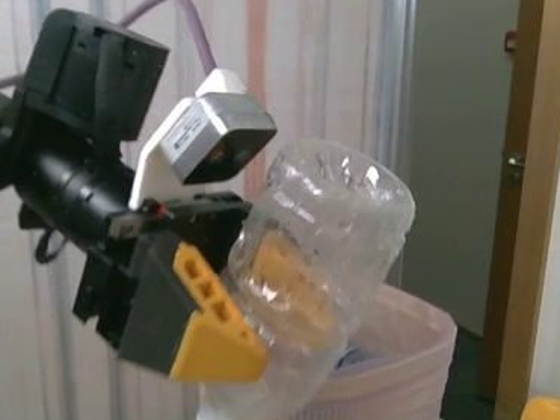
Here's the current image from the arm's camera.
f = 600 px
- What depth would a depth sensor at the camera report for the spot at column 497, row 336? Answer in a sentence.
- The z-distance from the camera to the spot at column 497, row 336 is 2169 mm.
- Please tell me the depth of the tilted bottle @ column 328, row 251 as seen from the camera. Answer in a sentence.
- Measured from the camera, the tilted bottle @ column 328, row 251 is 249 mm away.
- At what distance from the camera does the spot at column 477, row 112 appear? Answer in a sentence.
- The estimated depth of the spot at column 477, row 112 from the camera is 2630 mm.
- Say which is nearer to the lens: the spot at column 453, row 245 or the spot at column 320, row 126. Answer in a sentence.
- Checking the spot at column 453, row 245 against the spot at column 320, row 126, the one with less depth is the spot at column 320, row 126.
- How far back from the lens is the spot at column 115, row 216? Answer in a sentence.
- The distance between the lens and the spot at column 115, row 216 is 279 mm.
- What is the distance between the camera and the spot at column 364, row 142? Answer in a sentence.
- The range from the camera to the spot at column 364, row 142 is 987 mm.
- Distance of the spot at column 535, row 358 from the lens? Answer in a sentence.
- The camera sees the spot at column 535, row 358 at a depth of 908 mm.
